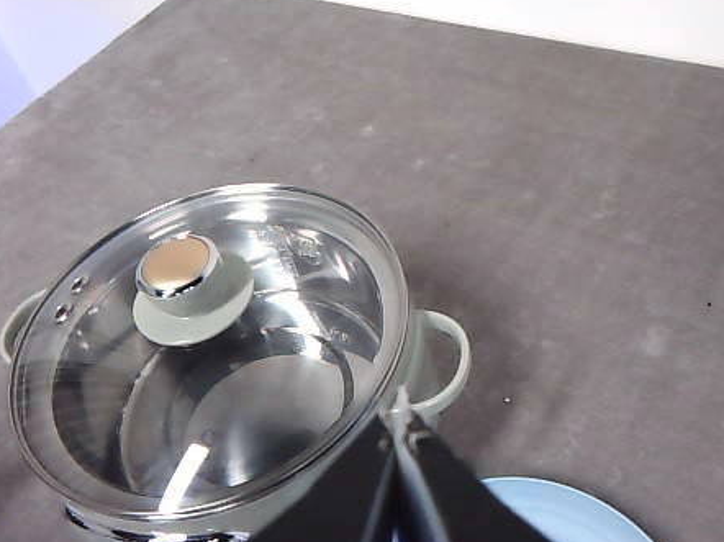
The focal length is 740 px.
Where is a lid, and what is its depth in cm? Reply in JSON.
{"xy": [153, 420], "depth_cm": 51.5}
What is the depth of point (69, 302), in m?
0.469
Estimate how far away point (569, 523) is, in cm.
45.1
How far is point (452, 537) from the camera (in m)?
0.086
